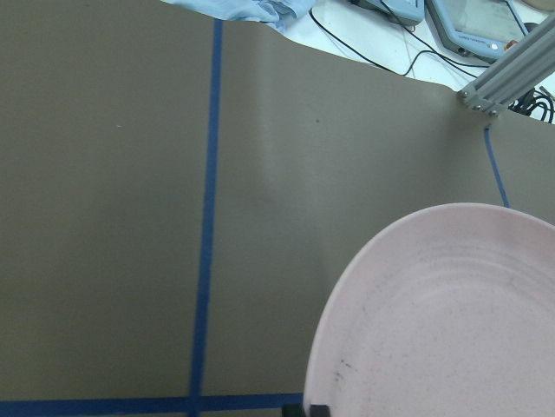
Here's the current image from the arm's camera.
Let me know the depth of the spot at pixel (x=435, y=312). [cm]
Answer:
From where the picture was taken, the spot at pixel (x=435, y=312) is about 21.4 centimeters away.
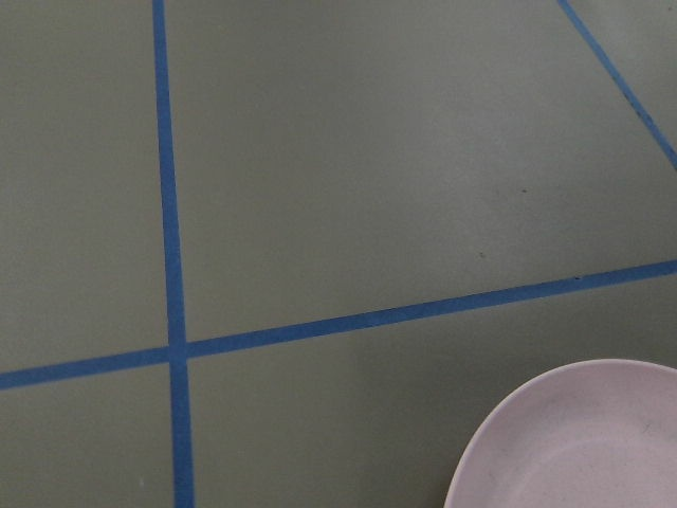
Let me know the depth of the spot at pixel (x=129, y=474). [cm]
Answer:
From where the picture was taken, the spot at pixel (x=129, y=474) is about 25.6 centimeters away.
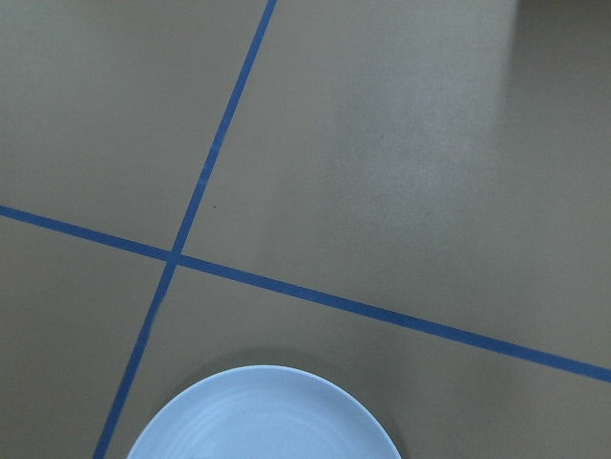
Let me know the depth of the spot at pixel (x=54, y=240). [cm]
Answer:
From where the picture was taken, the spot at pixel (x=54, y=240) is about 42.3 centimeters away.
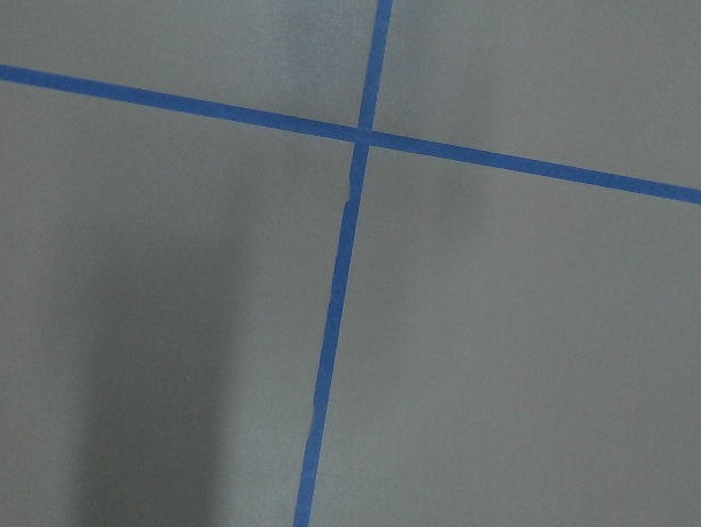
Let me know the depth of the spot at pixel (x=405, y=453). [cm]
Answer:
From where the picture was taken, the spot at pixel (x=405, y=453) is about 35.5 centimeters away.
